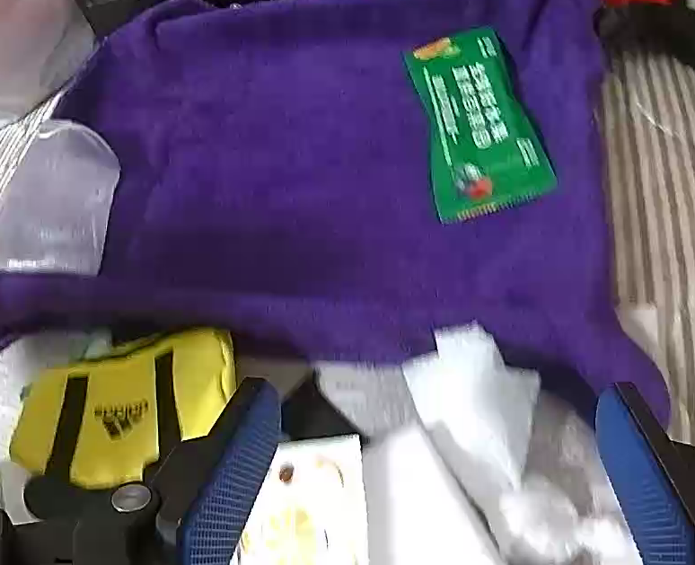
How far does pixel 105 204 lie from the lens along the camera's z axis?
0.979 ft

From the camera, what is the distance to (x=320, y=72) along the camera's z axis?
32.1 cm

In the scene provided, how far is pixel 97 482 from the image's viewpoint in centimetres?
18.8

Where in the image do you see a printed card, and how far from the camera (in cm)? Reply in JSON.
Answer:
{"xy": [305, 542], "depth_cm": 16.4}

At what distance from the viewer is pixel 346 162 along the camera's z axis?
0.278 m

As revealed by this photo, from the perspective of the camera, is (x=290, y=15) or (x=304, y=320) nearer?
(x=304, y=320)

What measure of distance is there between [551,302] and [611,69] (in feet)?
0.583

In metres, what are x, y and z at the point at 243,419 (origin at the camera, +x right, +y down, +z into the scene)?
(-0.020, 0.026, 0.101)

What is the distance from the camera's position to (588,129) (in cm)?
21.1

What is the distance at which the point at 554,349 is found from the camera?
17.5cm

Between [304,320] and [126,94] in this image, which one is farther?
[126,94]

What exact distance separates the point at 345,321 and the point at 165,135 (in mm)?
203

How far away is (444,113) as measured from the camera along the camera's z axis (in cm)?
26.4

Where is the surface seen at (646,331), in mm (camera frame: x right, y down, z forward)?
(115, 21, 192)

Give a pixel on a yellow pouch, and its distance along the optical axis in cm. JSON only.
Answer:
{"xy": [112, 416], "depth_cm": 21.6}

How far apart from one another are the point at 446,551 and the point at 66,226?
9.91 inches

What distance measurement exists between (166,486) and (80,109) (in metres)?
0.341

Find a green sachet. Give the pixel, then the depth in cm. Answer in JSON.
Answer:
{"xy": [477, 123], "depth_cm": 25.9}

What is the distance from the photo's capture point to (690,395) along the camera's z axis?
18.1 centimetres

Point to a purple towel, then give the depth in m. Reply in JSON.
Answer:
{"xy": [337, 172], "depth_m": 0.277}

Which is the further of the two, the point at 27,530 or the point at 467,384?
the point at 467,384
